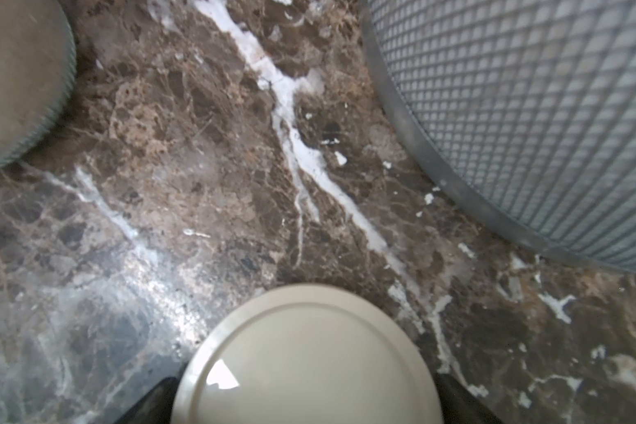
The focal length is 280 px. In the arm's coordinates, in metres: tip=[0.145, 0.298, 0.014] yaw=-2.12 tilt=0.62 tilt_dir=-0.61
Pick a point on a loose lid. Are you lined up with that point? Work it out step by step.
Loose lid: pixel (307, 364)
Going straight down, the gripper lands at: (308, 391)
Offset right in the picture ≈ -0.001 m
Offset up in the picture ≈ 0.011 m
Picture right, in the arm's axes = (cos(yaw), sin(yaw)) = (cos(-2.12), sin(-2.12)) = (-0.522, -0.853)
Picture up, in the arm's axes = (-sin(yaw), cos(yaw)) = (0.853, -0.522)
Move = offset right × picture right + offset up × picture up = -0.001 × (-0.522, -0.853) + 0.011 × (0.853, -0.522) = (0.010, -0.005) m
Target = tip + move = (0.145, 0.298) + (0.010, -0.005) = (0.155, 0.293) m
Distance to move = √(0.010² + (-0.005)²) = 0.011 m
Lined up (within 0.02 m)? 0.011 < 0.02, so yes
